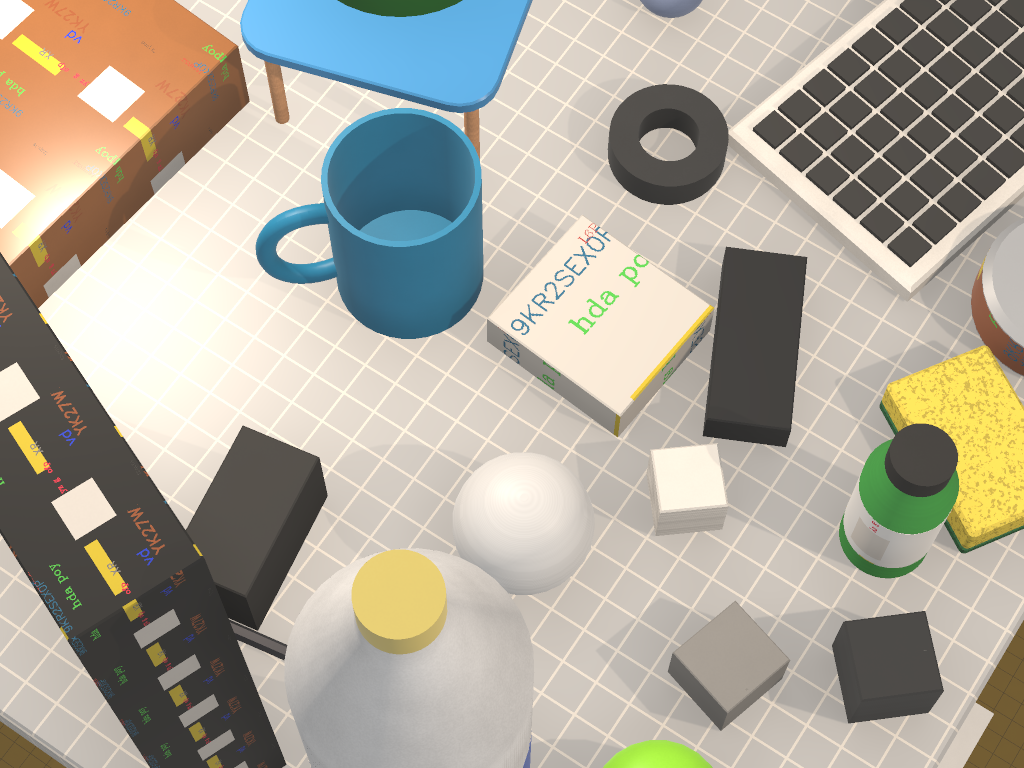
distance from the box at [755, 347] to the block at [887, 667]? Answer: 17.6 cm
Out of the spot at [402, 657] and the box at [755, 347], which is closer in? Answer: The spot at [402, 657]
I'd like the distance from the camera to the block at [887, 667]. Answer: 91.1 cm
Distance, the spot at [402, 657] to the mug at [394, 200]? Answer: 43.0 cm
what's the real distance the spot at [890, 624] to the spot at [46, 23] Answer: 51.9 cm
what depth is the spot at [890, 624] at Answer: 92.0 cm
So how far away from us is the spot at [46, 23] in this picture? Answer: 103.7 cm
